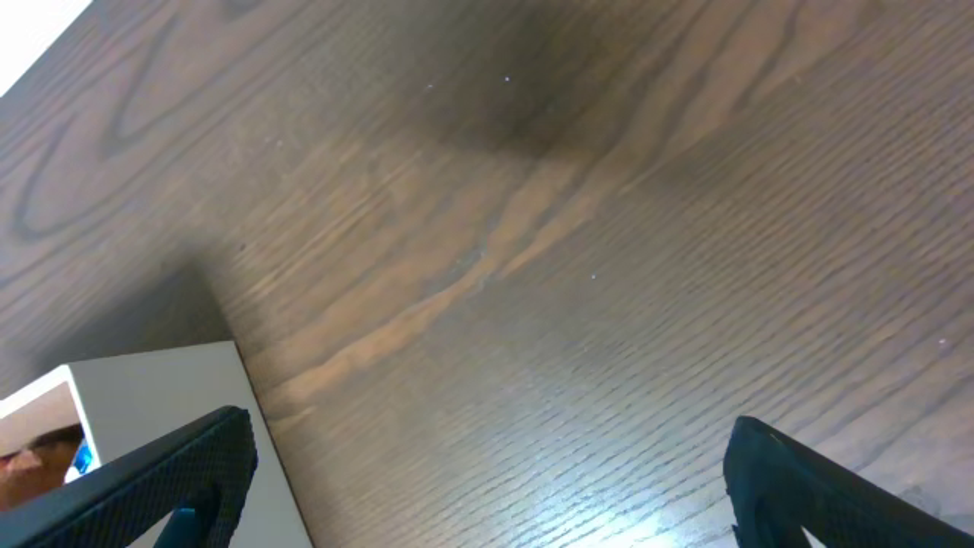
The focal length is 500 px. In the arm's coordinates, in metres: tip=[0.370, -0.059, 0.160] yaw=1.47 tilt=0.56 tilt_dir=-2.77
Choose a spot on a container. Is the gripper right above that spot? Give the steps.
Container: pixel (145, 404)
Going straight down, the gripper lands at: (574, 359)
Error right in the picture ≈ -0.202 m
Error up in the picture ≈ -0.020 m
Picture right, in the arm's axes = (cos(yaw), sin(yaw)) = (cos(1.47), sin(1.47)) = (0.101, 0.995)
Picture up, in the arm's axes = (-sin(yaw), cos(yaw)) = (-0.995, 0.101)
Move = error right × picture right + error up × picture up = -0.202 × (0.101, 0.995) + (-0.020) × (-0.995, 0.101) = (-0.001, -0.203) m
Goal = tip + move = (0.370, -0.059) + (-0.001, -0.203) = (0.369, -0.262) m
Length of the move = √((-0.001)² + (-0.203)²) = 0.203 m
Lined up (within 0.02 m)? 0.203 ≥ 0.02, so no
